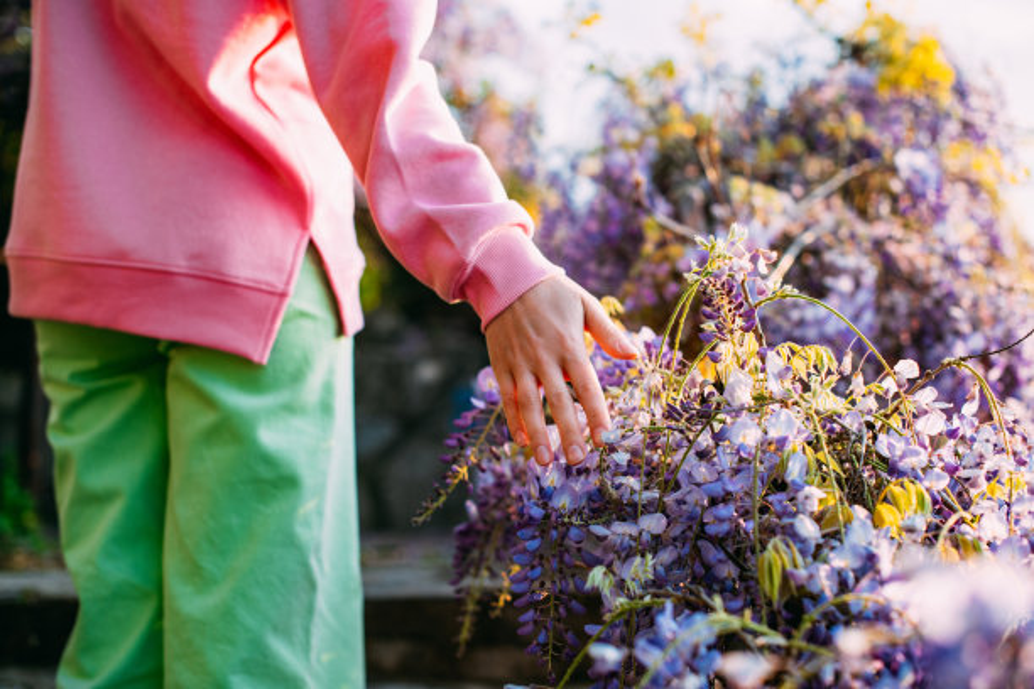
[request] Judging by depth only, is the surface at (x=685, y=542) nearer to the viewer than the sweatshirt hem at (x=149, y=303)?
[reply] yes
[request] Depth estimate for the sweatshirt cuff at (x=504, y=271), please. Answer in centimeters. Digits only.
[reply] 115.7
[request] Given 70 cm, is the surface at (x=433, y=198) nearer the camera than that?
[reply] no
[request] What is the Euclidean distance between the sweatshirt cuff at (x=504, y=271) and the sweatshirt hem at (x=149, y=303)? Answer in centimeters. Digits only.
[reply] 37.3
